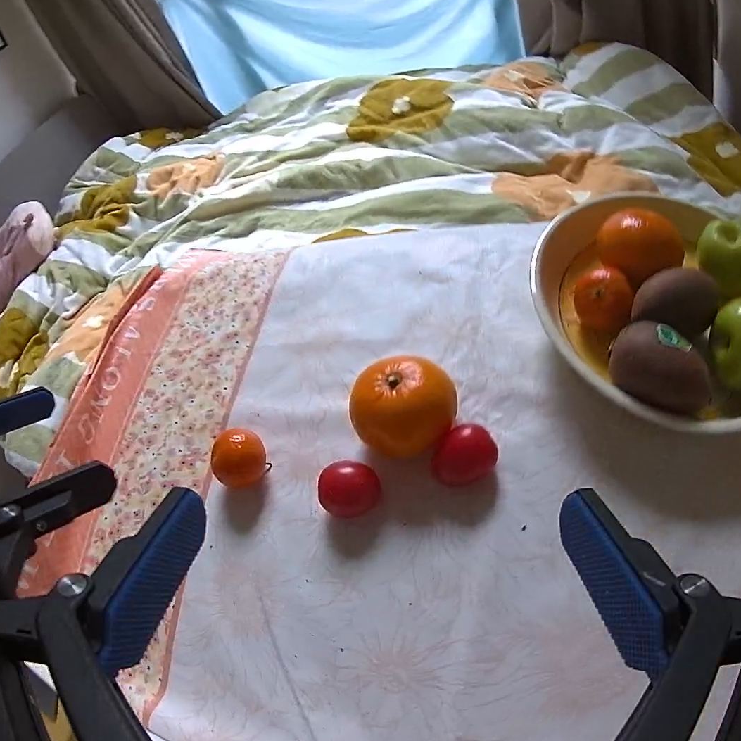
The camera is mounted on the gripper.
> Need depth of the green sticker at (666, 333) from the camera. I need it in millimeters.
about 180 millimeters
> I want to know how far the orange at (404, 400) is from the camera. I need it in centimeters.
about 21.4 centimeters
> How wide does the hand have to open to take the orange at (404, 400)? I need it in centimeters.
about 5.6 centimeters
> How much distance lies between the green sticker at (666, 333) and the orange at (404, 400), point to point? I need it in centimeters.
about 13.9 centimeters
